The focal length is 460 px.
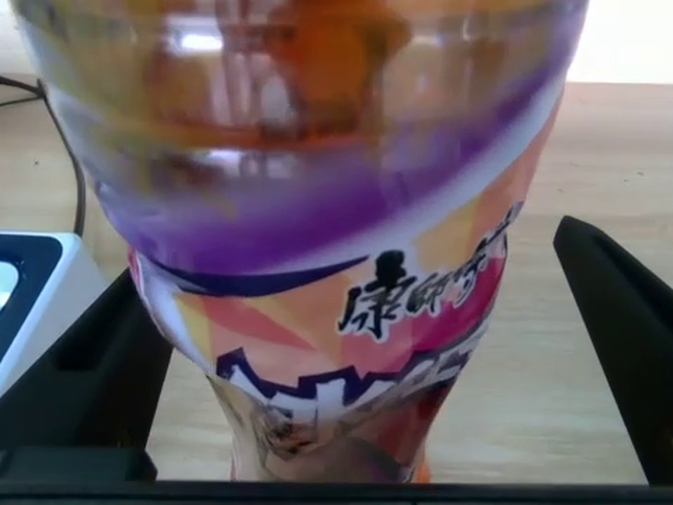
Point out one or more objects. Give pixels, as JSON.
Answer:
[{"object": "tea bottle", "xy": [349, 211]}]

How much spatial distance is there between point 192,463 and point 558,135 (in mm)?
352

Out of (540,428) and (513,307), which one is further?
(513,307)

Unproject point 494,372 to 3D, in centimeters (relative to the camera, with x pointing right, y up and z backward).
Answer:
(7.3, -5.6, -21.3)

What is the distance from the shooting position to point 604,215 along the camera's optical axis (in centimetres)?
29.8

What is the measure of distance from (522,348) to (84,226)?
26.9 cm

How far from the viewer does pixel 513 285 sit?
0.828ft

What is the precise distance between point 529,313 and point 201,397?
0.166m

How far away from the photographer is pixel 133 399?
85 millimetres

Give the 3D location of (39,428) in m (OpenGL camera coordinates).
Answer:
(-0.042, -0.025, -0.066)

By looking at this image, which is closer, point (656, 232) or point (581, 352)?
point (581, 352)

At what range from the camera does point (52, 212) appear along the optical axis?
307 mm

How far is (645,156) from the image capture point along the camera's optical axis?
347mm

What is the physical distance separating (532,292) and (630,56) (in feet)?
1.061

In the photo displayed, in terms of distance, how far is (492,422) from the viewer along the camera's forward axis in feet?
0.640

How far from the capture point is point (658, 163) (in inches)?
13.38

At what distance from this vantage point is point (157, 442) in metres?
0.190

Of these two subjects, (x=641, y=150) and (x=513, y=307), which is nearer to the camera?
(x=513, y=307)
